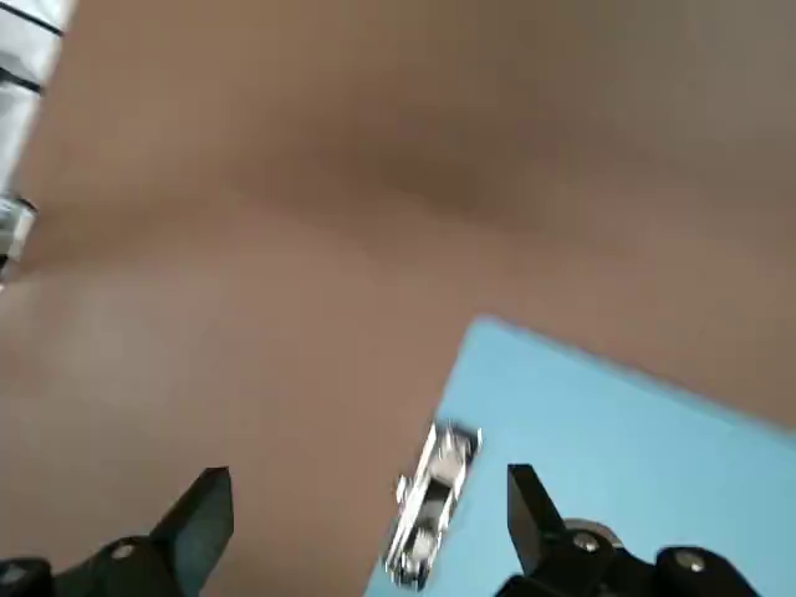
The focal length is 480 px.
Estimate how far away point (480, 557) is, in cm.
27.2
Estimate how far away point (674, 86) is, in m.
0.255
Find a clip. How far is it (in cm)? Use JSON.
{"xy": [428, 498], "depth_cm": 28.0}
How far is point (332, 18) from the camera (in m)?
0.302
